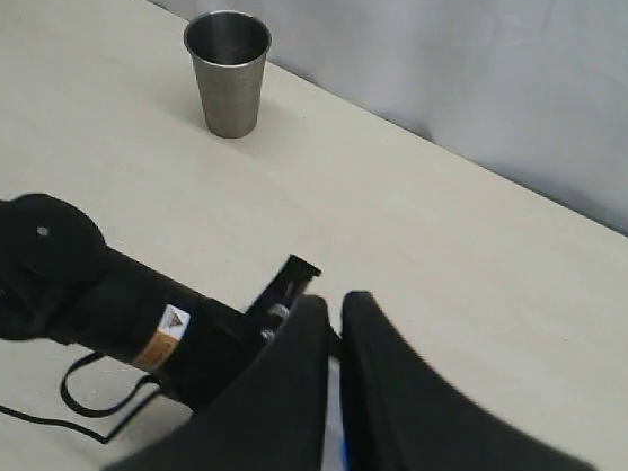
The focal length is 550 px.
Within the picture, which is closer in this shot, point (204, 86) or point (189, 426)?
point (189, 426)

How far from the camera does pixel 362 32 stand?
0.643 meters

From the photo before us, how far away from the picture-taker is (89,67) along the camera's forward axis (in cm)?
72.1

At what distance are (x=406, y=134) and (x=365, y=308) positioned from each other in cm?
64.0

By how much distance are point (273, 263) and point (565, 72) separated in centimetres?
35.4

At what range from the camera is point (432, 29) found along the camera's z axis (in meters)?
0.593

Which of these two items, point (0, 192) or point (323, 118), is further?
point (323, 118)

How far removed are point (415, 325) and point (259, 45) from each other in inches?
13.77

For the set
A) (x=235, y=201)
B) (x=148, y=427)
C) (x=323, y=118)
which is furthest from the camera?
(x=323, y=118)

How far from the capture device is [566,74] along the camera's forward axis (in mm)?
554

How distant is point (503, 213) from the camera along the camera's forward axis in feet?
2.182

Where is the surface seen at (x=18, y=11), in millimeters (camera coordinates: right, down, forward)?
(-411, -311, 766)

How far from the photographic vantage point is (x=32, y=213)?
29.8 centimetres

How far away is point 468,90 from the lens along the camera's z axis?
2.067ft

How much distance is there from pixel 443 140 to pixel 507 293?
21.7 cm

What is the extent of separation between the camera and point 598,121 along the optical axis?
578 mm

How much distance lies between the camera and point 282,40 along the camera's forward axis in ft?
2.370

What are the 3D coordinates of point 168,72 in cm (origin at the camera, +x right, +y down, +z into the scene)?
(-19.4, -21.7, 73.3)

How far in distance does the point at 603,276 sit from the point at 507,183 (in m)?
0.152

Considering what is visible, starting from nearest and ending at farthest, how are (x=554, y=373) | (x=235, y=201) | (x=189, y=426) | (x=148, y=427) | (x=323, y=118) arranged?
1. (x=189, y=426)
2. (x=148, y=427)
3. (x=554, y=373)
4. (x=235, y=201)
5. (x=323, y=118)

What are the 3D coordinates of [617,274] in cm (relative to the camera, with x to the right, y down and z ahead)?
(34.2, 4.3, 63.5)

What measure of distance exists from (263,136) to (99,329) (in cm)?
41.8

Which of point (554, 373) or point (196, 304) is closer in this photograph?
point (196, 304)
